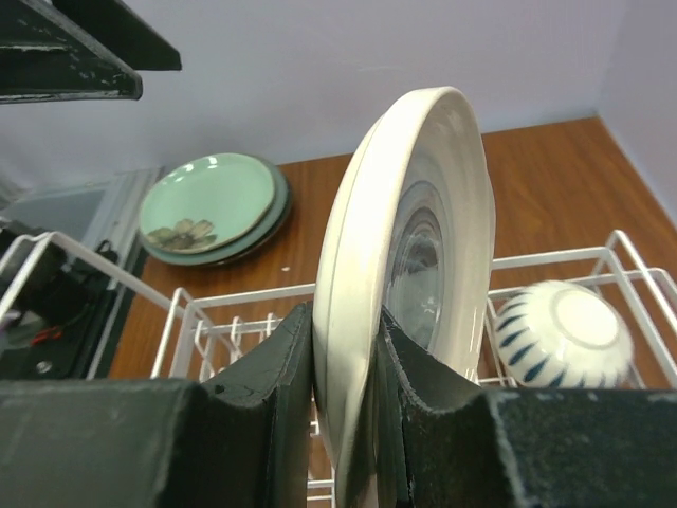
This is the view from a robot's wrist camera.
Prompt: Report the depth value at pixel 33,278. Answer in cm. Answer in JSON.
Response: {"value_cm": 46.2}

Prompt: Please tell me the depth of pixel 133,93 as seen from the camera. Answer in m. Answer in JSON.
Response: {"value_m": 0.219}

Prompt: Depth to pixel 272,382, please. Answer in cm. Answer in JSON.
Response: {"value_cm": 7.8}

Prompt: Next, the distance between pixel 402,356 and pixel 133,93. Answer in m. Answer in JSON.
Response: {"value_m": 0.210}

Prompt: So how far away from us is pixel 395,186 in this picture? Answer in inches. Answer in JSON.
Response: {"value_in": 4.6}

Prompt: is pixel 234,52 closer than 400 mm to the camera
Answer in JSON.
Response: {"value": false}

